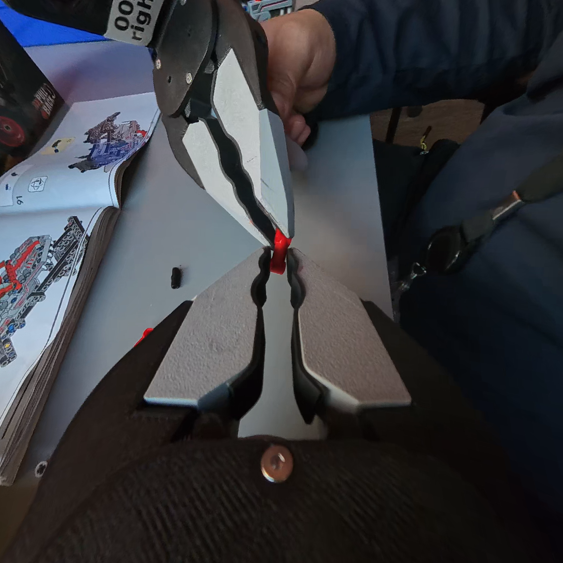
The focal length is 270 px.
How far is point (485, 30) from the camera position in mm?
205

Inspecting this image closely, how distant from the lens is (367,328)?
8.5 centimetres

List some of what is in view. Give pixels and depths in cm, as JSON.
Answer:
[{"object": "open booklet", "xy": [28, 267], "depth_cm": 20.2}, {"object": "grey counter", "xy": [181, 225], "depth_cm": 22.3}]

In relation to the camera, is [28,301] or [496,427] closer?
[496,427]

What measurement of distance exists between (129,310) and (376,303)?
0.561 ft

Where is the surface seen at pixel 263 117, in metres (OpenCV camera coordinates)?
(-0.009, -0.082, 0.133)

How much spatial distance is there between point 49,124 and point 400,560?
469 millimetres

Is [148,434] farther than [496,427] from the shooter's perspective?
No

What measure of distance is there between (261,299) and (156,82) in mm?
178

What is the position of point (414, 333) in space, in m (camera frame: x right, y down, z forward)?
(0.099, 0.038, 0.201)

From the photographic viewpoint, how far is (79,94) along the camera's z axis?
34.7 centimetres

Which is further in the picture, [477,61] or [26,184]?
[26,184]

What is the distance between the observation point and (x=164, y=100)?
0.581ft

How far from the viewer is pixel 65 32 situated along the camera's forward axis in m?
0.411

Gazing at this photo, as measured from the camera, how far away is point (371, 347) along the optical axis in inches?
3.09

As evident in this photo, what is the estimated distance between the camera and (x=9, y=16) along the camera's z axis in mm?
401

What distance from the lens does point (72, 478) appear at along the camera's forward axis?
0.052m

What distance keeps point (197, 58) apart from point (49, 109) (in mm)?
301
